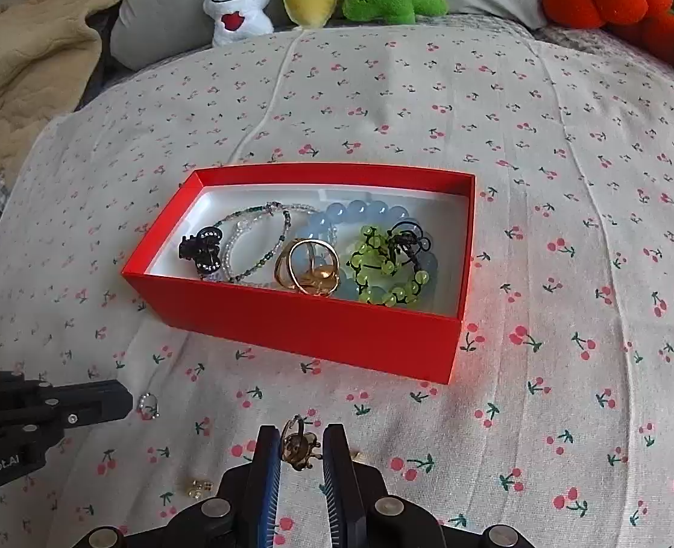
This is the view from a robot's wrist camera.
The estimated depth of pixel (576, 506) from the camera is 115 mm.
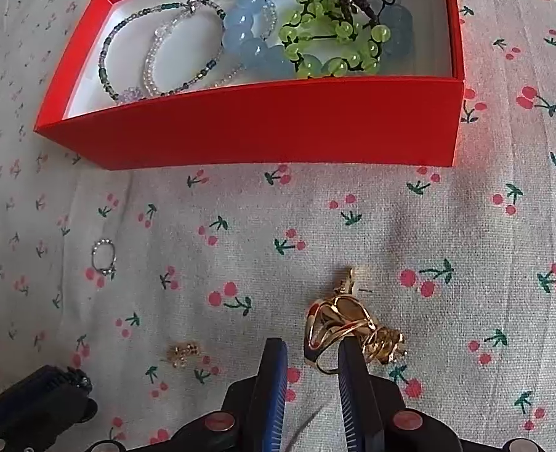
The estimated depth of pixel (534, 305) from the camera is 106 mm.
